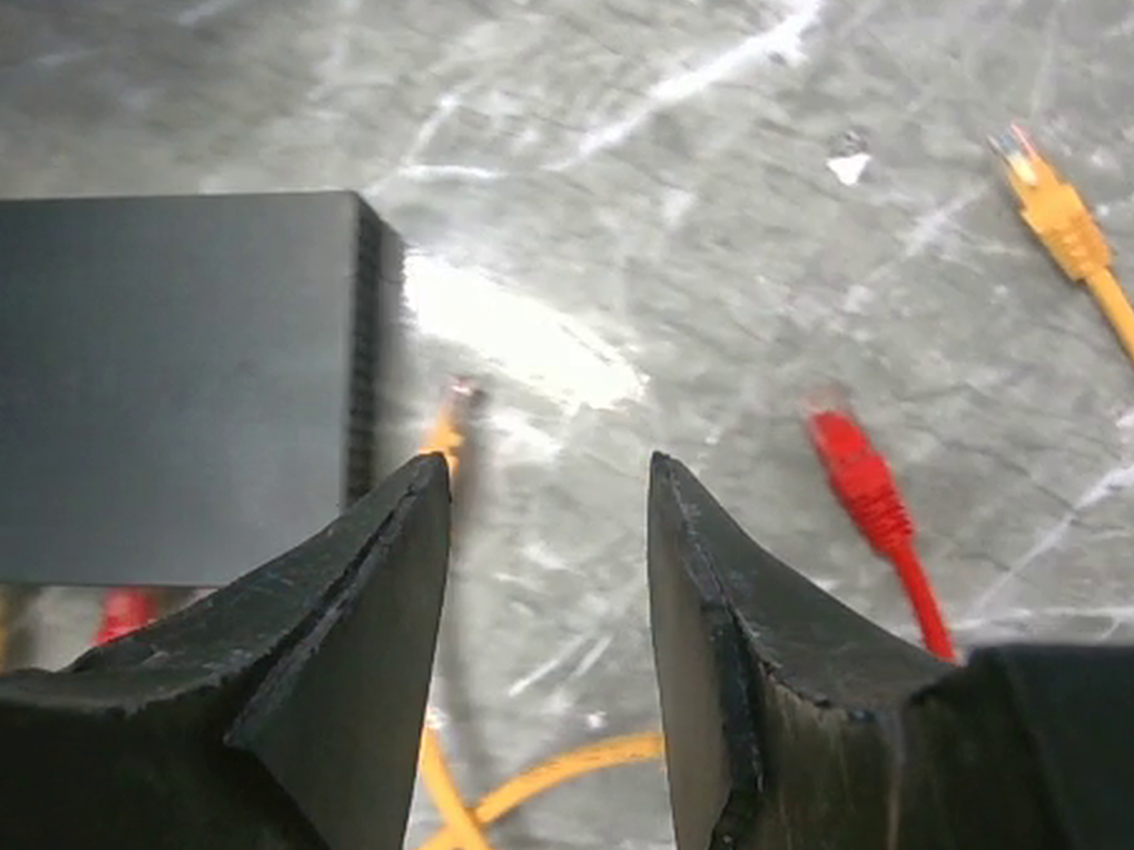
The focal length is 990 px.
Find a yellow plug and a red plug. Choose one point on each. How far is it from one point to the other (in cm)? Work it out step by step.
Yellow plug: at (1057, 216), depth ~ 24.8 cm
Red plug: at (864, 485), depth ~ 24.0 cm
Gap across the image ~ 8.4 cm
Depth gap = 24.8 - 24.0 = 0.8 cm
Distance = sqrt(gap across the image**2 + depth gap**2) = sqrt(8.4**2 + 0.8**2) = 8.4 cm
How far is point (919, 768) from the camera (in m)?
0.039
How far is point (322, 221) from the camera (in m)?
0.249
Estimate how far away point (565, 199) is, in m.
0.271
